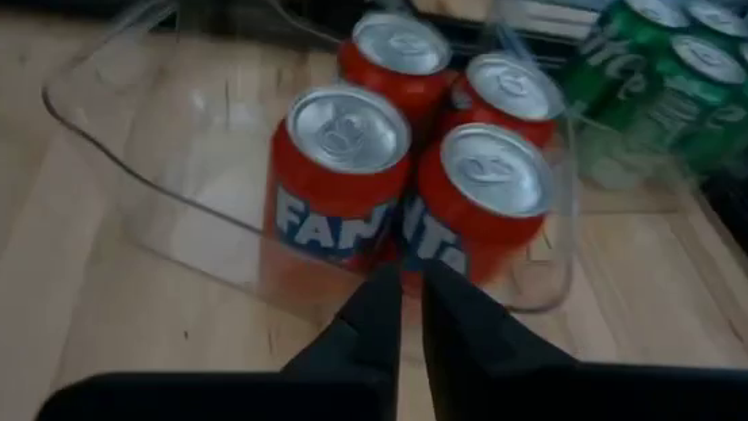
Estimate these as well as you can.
<question>I'd like to know the width of the green soda can @ [685, 84]. [inches] Number only.</question>
<answer>2.2</answer>
<question>closer one? the green soda can @ [685, 84] / the red soda can @ [505, 94]</question>
<answer>red soda can</answer>
